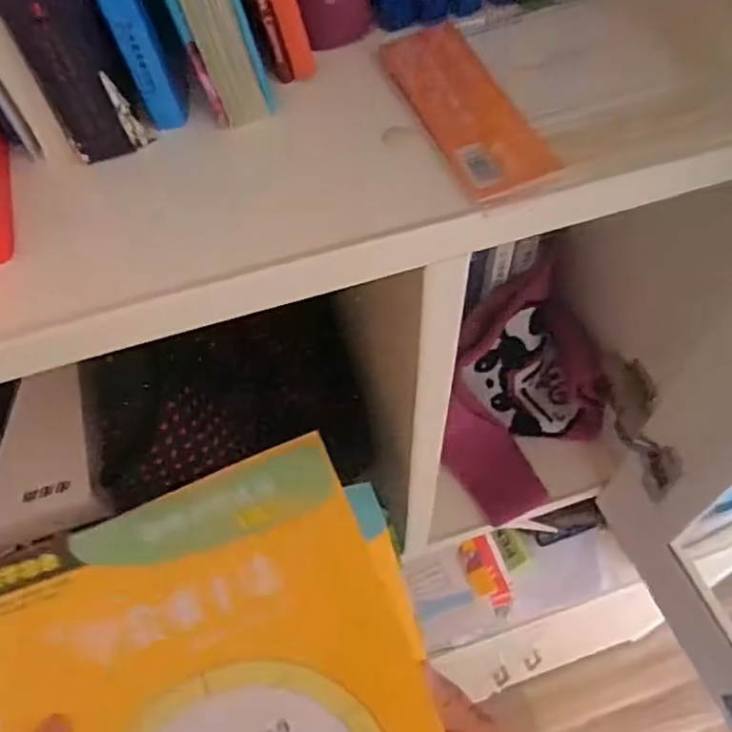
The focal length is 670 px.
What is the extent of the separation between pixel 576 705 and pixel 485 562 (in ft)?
2.978

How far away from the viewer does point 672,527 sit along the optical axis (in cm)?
48.5

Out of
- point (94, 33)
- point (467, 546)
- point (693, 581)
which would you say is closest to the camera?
point (94, 33)

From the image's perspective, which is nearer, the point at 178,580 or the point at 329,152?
the point at 329,152

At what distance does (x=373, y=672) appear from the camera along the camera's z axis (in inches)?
14.73

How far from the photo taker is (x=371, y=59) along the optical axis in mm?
297

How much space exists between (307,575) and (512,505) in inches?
9.10

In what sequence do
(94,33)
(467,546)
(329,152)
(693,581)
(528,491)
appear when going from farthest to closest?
(467,546) > (528,491) > (693,581) > (329,152) > (94,33)

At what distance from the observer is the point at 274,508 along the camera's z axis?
399 millimetres

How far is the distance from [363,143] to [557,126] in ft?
0.258

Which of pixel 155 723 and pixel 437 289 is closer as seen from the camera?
pixel 437 289

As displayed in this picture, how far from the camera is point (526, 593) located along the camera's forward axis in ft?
2.957

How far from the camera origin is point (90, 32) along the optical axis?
0.780 ft

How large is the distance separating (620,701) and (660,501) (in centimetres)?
119.4

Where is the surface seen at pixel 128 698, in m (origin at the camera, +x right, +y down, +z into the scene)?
(-0.131, 0.183, 0.368)

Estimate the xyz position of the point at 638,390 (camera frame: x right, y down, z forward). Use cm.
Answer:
(20.6, 1.8, 50.7)

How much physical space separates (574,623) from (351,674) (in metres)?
1.279

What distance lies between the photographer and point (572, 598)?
2.960 feet

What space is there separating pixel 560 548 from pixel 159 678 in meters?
0.667

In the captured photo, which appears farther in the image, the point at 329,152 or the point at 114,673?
the point at 114,673

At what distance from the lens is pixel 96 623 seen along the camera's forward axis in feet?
1.232

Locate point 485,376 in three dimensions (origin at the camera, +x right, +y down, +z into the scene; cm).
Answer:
(10.5, 0.9, 58.7)

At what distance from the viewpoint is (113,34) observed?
9.62 inches
